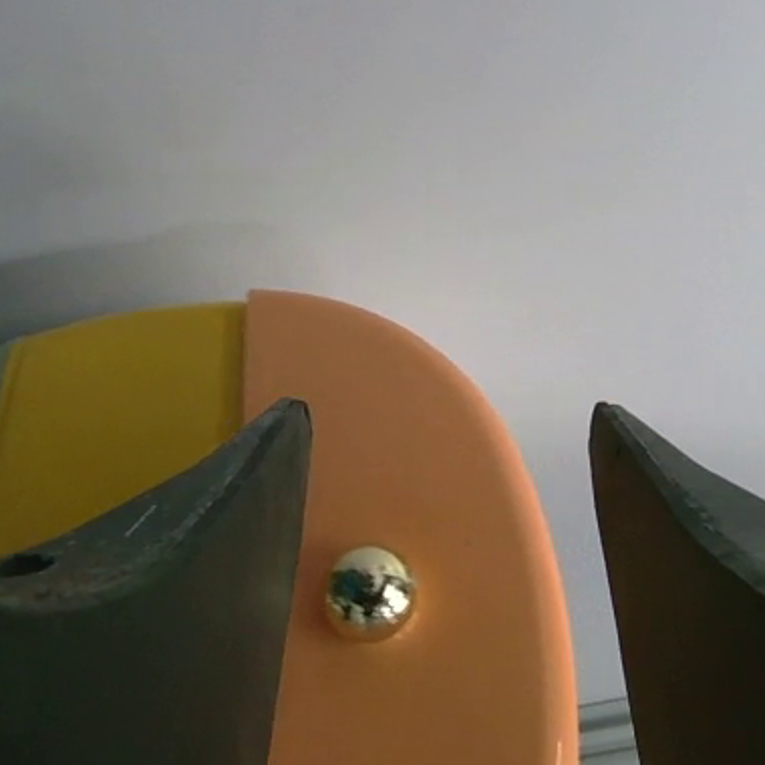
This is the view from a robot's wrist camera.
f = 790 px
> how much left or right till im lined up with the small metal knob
0.019 m left.
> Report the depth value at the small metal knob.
~0.170 m.
